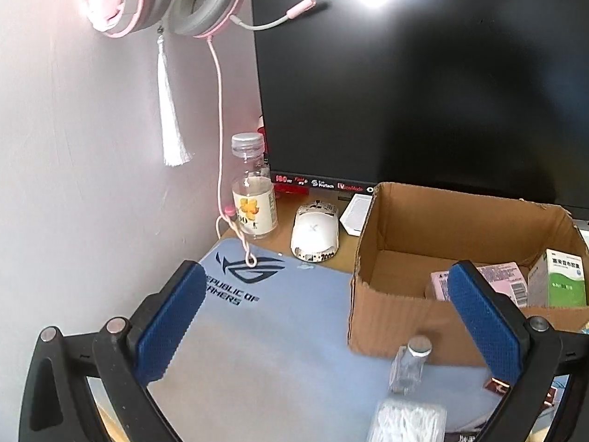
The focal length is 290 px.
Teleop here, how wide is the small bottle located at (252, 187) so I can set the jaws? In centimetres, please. 5.4 centimetres
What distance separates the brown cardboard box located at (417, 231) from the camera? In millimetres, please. 330 millimetres
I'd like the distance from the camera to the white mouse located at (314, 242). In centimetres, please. 35.8 centimetres
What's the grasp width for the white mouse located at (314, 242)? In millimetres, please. 60 millimetres
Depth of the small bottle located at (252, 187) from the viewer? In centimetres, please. 35.9 centimetres
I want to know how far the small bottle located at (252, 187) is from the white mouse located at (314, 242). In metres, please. 0.105 metres
